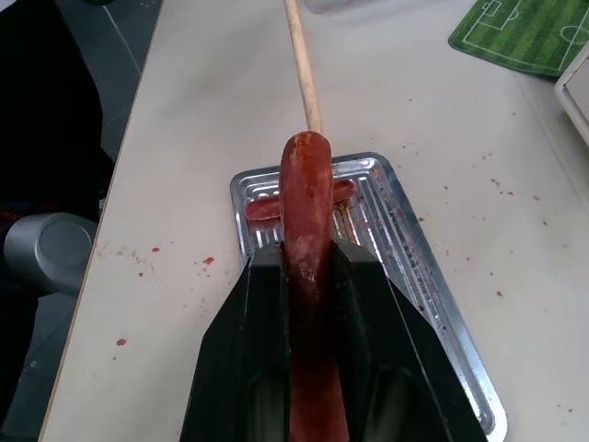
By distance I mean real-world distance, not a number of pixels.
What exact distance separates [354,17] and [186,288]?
0.374 metres

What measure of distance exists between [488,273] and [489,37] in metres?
0.304

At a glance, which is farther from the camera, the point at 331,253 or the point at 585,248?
the point at 585,248

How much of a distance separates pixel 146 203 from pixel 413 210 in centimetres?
21.4

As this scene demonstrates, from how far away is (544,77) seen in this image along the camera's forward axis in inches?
14.95

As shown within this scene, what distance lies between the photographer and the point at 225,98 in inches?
14.09

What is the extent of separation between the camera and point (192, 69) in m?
0.381

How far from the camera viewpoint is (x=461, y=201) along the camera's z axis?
29.4 centimetres

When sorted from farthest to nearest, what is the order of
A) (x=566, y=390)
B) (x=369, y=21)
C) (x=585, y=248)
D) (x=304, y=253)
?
(x=369, y=21) > (x=585, y=248) > (x=566, y=390) > (x=304, y=253)

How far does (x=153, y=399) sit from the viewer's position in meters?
0.222

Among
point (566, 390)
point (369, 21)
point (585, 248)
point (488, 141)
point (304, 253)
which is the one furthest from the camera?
point (369, 21)

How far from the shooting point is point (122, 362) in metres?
0.233

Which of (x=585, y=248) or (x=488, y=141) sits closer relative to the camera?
(x=585, y=248)

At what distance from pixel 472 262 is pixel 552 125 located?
183mm

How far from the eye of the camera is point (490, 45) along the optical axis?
40.5cm

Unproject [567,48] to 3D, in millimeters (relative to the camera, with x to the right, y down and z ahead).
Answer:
(312, -191, 402)

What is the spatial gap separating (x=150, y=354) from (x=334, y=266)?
196 mm

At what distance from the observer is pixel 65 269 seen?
40.0cm

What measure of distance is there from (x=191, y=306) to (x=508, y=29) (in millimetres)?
462

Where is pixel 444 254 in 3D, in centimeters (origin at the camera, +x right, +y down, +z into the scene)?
(11.6, 2.6, 26.9)

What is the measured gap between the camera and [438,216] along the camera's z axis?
0.940 feet

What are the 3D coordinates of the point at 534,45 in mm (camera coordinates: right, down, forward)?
(278, -196, 406)

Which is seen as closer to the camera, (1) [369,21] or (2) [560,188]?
(2) [560,188]
